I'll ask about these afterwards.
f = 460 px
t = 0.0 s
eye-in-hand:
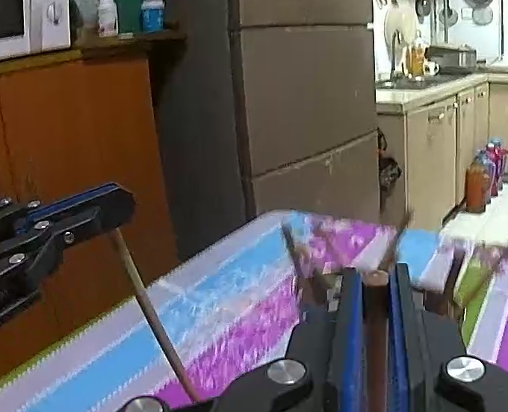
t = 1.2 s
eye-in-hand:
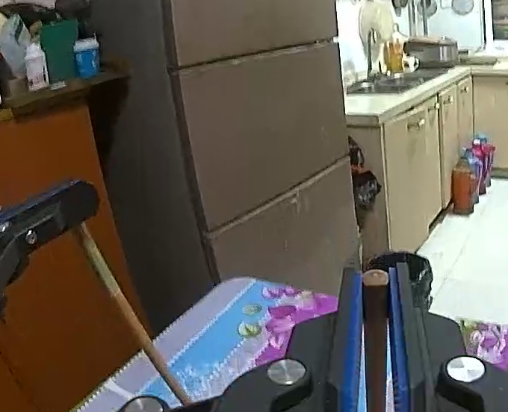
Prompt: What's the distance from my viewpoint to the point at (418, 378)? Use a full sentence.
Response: Looking through the camera, the point at (418, 378) is about 8 cm away.

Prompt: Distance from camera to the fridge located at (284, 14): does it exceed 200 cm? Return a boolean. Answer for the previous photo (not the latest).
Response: False

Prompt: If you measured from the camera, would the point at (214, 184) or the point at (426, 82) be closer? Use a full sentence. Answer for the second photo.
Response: Checking the point at (214, 184) against the point at (426, 82), the one with less depth is the point at (214, 184).

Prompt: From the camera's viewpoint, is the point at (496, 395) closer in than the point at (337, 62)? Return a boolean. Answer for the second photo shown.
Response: True

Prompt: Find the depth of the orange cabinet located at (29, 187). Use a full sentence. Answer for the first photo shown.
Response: The orange cabinet located at (29, 187) sits 93 cm from the camera.

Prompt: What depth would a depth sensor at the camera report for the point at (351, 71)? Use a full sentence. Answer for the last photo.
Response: In camera coordinates, the point at (351, 71) has a depth of 248 cm.

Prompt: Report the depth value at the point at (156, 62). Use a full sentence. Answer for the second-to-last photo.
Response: The point at (156, 62) has a depth from the camera of 125 cm.

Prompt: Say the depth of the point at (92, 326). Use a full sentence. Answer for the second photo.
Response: From where the picture was taken, the point at (92, 326) is about 107 cm away.

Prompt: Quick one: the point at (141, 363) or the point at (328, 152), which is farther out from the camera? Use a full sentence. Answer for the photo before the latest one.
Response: For the point at (328, 152) versus the point at (141, 363), the deeper object is the point at (328, 152).

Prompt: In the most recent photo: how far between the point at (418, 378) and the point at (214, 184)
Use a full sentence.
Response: The distance of the point at (418, 378) from the point at (214, 184) is about 92 cm.

